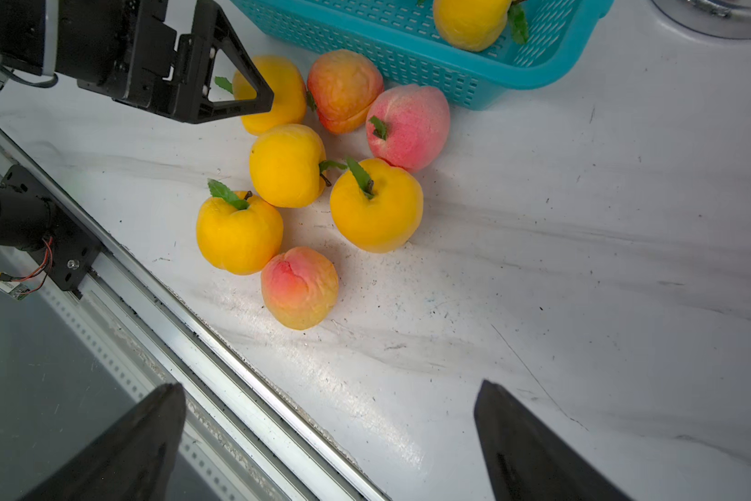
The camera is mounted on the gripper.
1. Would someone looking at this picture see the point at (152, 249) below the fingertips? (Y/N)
N
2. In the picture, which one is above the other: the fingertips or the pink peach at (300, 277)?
the pink peach at (300, 277)
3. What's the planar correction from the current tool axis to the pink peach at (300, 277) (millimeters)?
26 mm left, then 58 mm down
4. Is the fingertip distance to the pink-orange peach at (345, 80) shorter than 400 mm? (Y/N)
Y
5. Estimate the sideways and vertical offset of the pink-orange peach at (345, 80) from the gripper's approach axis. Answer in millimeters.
12 mm right, then 74 mm up
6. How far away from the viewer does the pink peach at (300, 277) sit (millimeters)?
about 250 mm
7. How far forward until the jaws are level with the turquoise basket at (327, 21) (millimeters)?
about 224 mm
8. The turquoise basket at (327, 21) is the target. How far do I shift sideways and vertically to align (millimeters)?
4 mm left, then 115 mm up
